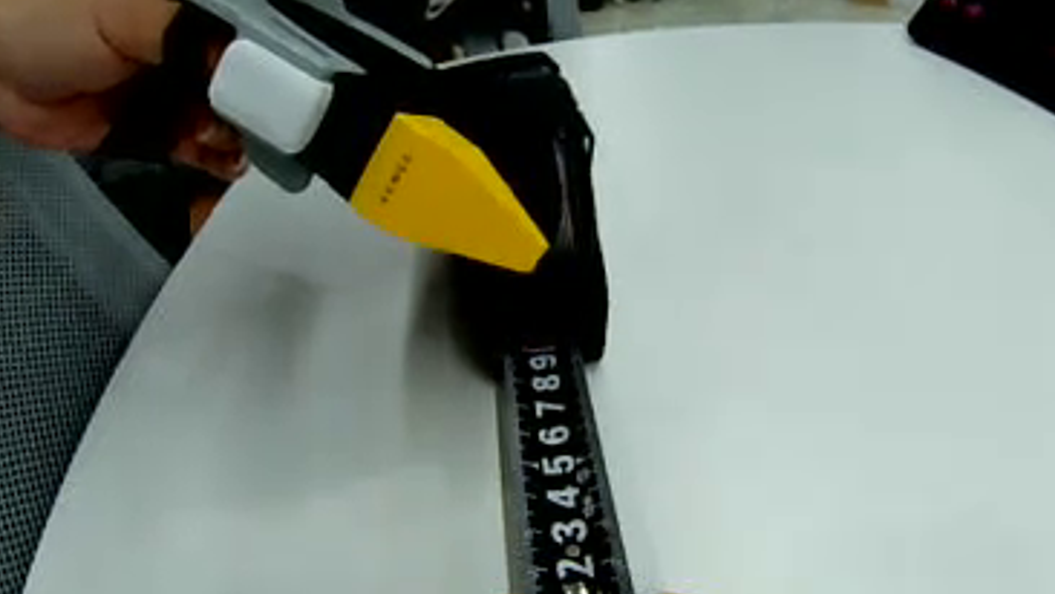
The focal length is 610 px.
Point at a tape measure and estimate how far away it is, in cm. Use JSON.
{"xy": [572, 578], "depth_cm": 11.2}
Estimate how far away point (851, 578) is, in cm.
12.6
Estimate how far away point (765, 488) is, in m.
0.153
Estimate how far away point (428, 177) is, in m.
0.154
